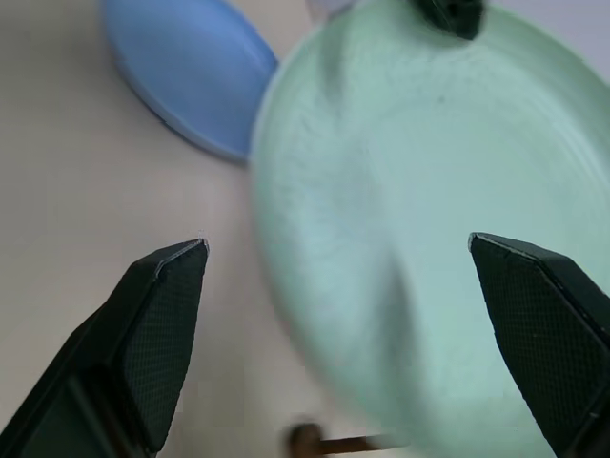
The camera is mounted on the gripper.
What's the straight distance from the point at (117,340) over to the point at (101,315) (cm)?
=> About 0.7 centimeters
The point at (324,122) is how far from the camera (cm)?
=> About 15.5 centimeters
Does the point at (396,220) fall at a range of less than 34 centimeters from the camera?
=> Yep
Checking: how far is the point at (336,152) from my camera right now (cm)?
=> About 15.5 centimeters
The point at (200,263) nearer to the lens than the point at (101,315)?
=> Nope
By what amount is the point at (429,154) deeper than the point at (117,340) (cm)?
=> About 10.6 centimeters
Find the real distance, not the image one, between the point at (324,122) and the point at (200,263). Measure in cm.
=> About 8.6 centimeters
